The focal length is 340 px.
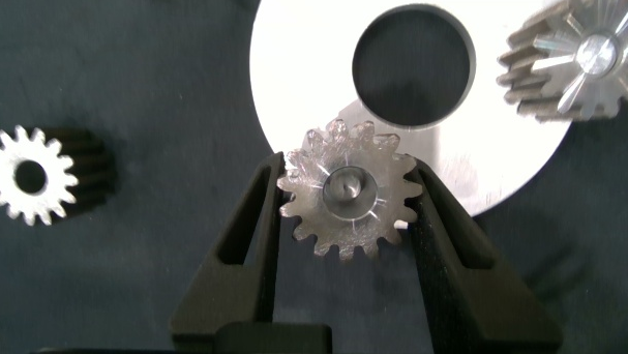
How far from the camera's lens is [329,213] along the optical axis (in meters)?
0.101

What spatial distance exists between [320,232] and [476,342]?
0.050m

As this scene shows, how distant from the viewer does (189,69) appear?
6.01 inches

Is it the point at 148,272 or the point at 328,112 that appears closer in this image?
the point at 328,112

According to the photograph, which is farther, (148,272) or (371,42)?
(148,272)

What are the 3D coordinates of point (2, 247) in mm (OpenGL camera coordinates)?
(-162, -37, -173)

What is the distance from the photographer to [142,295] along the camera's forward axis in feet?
0.561

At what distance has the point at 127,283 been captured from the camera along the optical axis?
171 millimetres

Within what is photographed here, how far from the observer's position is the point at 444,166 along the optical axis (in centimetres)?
14.1

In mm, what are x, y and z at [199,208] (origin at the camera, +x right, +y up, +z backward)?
(-56, -15, -162)

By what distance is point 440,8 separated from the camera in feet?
0.442

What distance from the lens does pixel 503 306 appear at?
0.069m

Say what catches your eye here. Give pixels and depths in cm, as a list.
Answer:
- planetary gear [347,197]: 10.2 cm
- white carrier disc [304,83]: 14.2 cm

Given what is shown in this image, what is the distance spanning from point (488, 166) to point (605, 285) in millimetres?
84

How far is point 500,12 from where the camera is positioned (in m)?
0.132

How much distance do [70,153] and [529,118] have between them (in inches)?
7.60

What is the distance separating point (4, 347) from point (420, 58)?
0.260 m

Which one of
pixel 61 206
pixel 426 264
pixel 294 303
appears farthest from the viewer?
pixel 294 303
